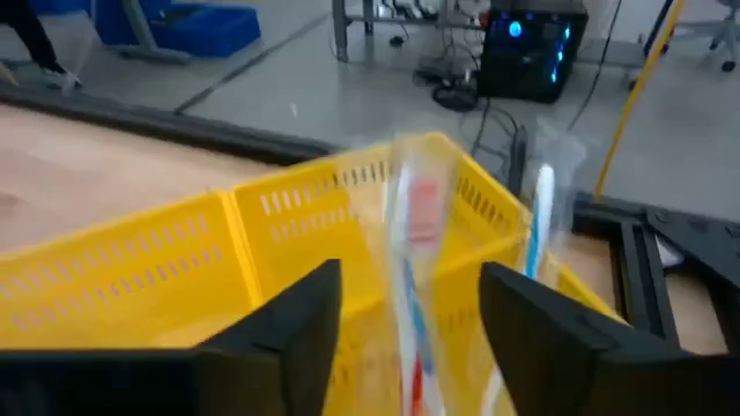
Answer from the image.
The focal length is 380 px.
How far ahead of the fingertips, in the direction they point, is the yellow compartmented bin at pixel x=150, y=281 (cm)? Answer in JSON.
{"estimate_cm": 11.2}
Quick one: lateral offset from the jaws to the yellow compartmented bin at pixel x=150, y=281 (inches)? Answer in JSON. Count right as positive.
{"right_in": -6.1}
